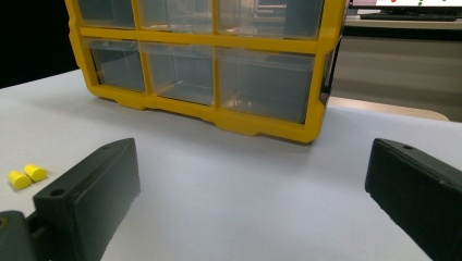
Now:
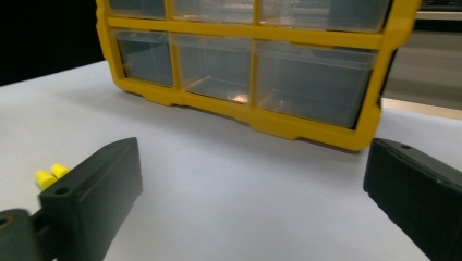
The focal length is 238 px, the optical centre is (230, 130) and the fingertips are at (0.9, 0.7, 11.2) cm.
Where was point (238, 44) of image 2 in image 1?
[201, 51]
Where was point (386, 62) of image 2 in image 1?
[322, 64]
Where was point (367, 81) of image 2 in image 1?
[309, 81]
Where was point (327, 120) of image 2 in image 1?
[282, 117]
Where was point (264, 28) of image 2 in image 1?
[222, 37]
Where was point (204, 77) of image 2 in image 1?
[175, 83]
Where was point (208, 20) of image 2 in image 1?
[173, 29]
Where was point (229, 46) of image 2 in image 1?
[193, 53]
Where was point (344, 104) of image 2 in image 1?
[294, 102]
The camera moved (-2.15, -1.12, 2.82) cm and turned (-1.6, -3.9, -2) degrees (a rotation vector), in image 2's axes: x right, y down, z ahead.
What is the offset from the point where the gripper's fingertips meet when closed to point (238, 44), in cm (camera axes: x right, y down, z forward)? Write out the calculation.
Same point in image 1: (201, 51)
Lens distortion: small
With the camera's turn undone = (201, 51) rotated by (1.6, 3.9, 2) degrees = (220, 43)
Parallax in x = 220 − 238 = -18 px
Pixels from centre = 220 − 230 = -10 px
Depth = (focal length × move right − pixels from centre × move ahead) / parallax = (238 × (-2.15) − (-10) × 2.82) / (-18) = (-511.7 − (-28.2)) / (-18) = -483.5 / (-18) = 26.9 cm
Right of the camera = (x − centre x) × depth / focal length = (238 − 230) × 26.9 / 238 = 0.9 cm
Down from the camera = (y − centre y) × depth / focal length = (44 − 130) × 26.9 / 238 = -9.7 cm
Offset = (right, down, depth) − fingertips = (0.9, -9.7, 26.9) − (0.9, 0.7, 11.2) = (0.0, -10.4, 15.7) cm
Between the fingers? no
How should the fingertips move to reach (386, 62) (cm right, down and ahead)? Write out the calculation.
Same point in image 1: (322, 64)
Lens distortion: small
With the camera's turn undone = (322, 64) rotated by (1.6, 3.9, 2) degrees = (344, 58)
Parallax in x = 344 − 386 = -42 px
Pixels from centre = 344 − 230 = 114 px
Depth = (focal length × move right − pixels from centre × move ahead) / parallax = (238 × (-2.15) − 114 × 2.82) / (-42) = (-511.7 − 321.48) / (-42) = -833.18 / (-42) = 19.8 cm
Right of the camera = (x − centre x) × depth / focal length = (386 − 230) × 19.8 / 238 = 13.0 cm
Down from the camera = (y − centre y) × depth / focal length = (62 − 130) × 19.8 / 238 = -5.7 cm
Offset = (right, down, depth) − fingertips = (13.0, -5.7, 19.8) − (0.9, 0.7, 11.2) = (12.1, -6.4, 8.6) cm
Between the fingers? no
